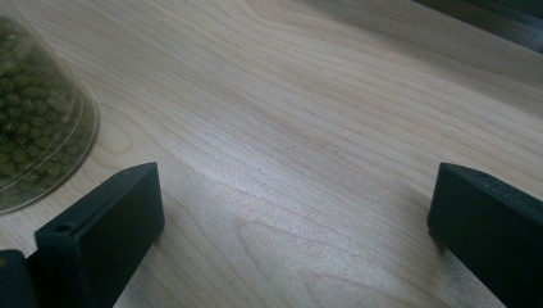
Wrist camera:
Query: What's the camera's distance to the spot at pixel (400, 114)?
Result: Approximately 0.127 metres
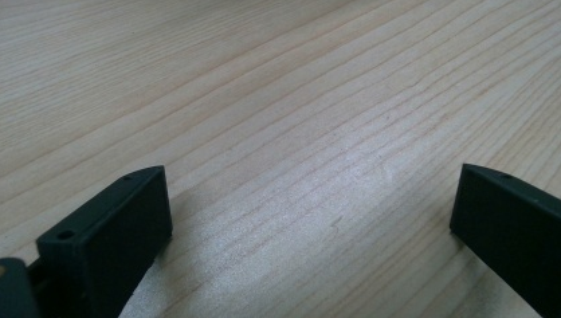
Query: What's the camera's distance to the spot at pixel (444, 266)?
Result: Approximately 0.124 metres
